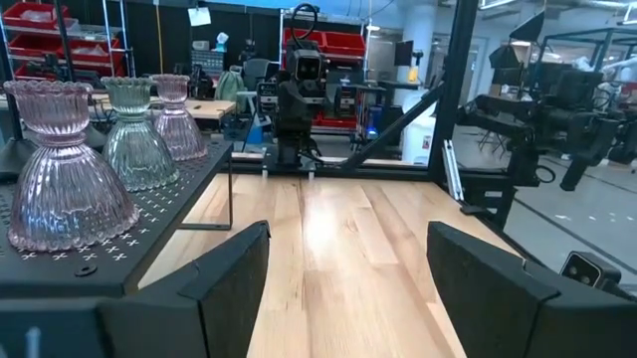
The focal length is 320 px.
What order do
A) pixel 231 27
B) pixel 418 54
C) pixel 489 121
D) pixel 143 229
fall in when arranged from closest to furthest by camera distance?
1. pixel 143 229
2. pixel 489 121
3. pixel 418 54
4. pixel 231 27

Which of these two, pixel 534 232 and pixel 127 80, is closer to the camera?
pixel 127 80

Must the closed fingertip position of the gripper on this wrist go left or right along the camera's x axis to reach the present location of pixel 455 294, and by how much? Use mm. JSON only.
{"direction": "right", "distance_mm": 27}

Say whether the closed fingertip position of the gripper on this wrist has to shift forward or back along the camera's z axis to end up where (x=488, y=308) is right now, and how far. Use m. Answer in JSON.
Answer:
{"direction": "back", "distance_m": 0.035}

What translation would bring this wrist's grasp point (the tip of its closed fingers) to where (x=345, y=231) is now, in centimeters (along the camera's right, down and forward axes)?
(3.0, 6.0, 41.0)

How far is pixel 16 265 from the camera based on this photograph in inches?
6.58

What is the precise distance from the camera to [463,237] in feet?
0.295

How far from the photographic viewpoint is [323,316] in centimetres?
33.6

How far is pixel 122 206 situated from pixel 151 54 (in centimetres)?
489.6

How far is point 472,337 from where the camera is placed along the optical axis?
0.081m

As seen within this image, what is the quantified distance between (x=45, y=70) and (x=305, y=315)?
8.526ft

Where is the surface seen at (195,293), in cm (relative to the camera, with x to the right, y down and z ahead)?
(-2.3, 2.1, 6.0)

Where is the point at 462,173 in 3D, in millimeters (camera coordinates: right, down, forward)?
(356, -21, 811)

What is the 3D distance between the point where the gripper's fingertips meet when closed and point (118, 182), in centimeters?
17.5

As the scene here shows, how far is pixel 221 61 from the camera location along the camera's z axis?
4.315 m

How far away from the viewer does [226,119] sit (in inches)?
86.96

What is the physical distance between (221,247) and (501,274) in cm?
6.7

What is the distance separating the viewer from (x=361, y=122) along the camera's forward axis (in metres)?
4.149

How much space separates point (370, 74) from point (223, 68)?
6.503 ft

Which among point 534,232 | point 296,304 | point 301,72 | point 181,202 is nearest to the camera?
point 181,202

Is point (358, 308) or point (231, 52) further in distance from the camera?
point (231, 52)

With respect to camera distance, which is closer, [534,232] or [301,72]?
[301,72]

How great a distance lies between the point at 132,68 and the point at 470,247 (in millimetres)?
5090

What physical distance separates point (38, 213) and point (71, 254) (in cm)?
2.9

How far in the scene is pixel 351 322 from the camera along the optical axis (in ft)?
1.084

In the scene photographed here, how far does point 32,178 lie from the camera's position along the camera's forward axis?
179 millimetres

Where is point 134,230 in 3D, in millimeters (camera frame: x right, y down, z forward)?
(-121, 32, 209)
